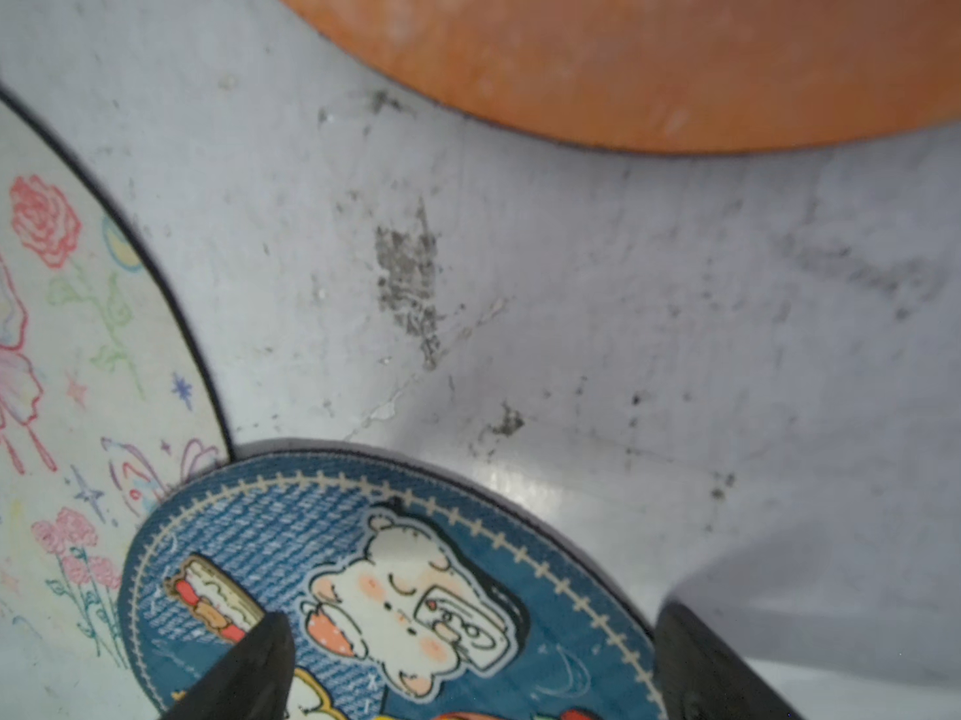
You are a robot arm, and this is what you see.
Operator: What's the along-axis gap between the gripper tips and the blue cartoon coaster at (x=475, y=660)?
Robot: approx. 9 millimetres
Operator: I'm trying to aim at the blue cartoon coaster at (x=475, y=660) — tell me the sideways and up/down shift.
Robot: 1 millimetre to the right, then 21 millimetres down
